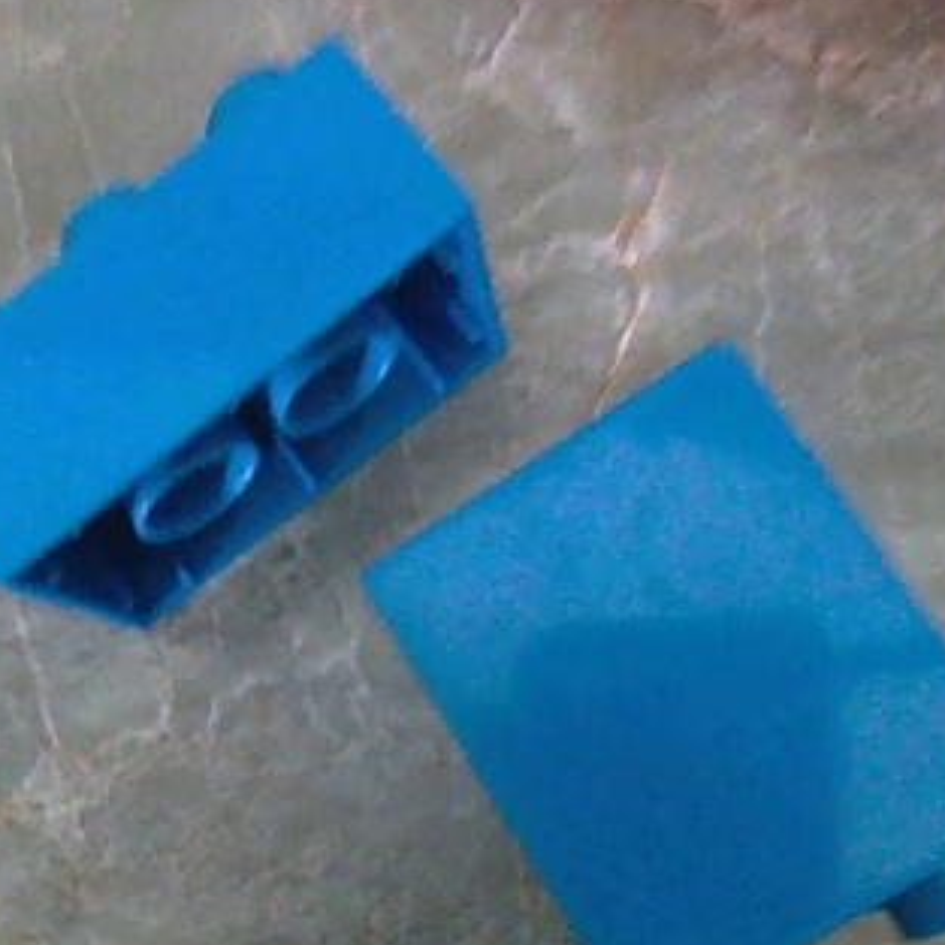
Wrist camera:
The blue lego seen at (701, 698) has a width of 1.2 in.
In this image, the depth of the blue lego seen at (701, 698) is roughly 3.1 in.
